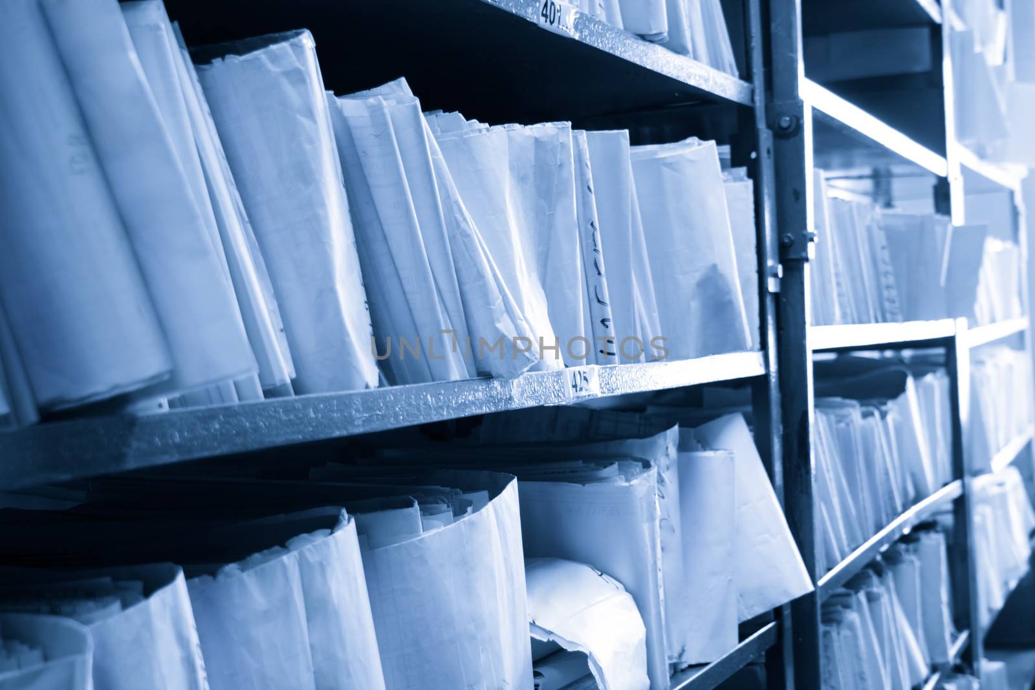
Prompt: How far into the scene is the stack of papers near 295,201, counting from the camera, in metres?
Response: 1.33 meters

